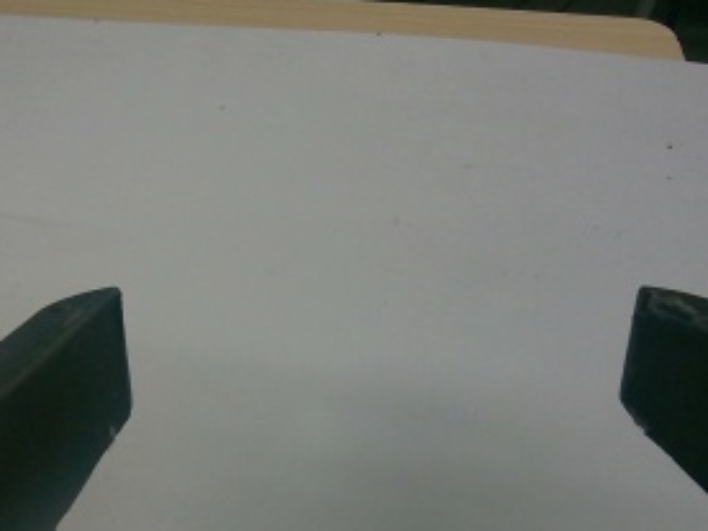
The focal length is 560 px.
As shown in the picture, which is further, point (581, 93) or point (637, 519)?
point (581, 93)

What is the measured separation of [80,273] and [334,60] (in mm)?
194

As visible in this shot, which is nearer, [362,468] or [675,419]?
[675,419]

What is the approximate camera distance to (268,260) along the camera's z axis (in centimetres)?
23.5

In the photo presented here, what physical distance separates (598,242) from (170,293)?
0.180 m

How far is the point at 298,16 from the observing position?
41.3cm

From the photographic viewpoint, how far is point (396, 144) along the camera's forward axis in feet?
0.931

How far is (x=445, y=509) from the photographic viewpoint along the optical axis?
17.0 centimetres

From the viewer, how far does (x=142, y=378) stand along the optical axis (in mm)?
199

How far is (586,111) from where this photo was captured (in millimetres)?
299

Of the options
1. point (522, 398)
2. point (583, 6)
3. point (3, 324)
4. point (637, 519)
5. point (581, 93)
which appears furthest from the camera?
point (583, 6)

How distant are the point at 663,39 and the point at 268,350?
35.0 cm

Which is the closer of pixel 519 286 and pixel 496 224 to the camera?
pixel 519 286

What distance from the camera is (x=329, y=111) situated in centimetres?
30.3

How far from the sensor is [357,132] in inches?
11.43

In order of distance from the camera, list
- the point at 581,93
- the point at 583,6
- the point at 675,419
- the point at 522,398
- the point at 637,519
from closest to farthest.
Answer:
the point at 675,419
the point at 637,519
the point at 522,398
the point at 581,93
the point at 583,6

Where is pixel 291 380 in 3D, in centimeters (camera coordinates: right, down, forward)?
(-2.3, 4.1, 19.8)

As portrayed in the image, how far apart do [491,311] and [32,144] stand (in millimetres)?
251

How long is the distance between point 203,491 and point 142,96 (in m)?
0.236

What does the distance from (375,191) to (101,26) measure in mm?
253

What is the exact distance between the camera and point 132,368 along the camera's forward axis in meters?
0.201

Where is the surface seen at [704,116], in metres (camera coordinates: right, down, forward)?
(0.179, -0.076, 0.296)

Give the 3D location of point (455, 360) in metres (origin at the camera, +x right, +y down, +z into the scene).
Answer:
(0.036, 0.034, 0.203)
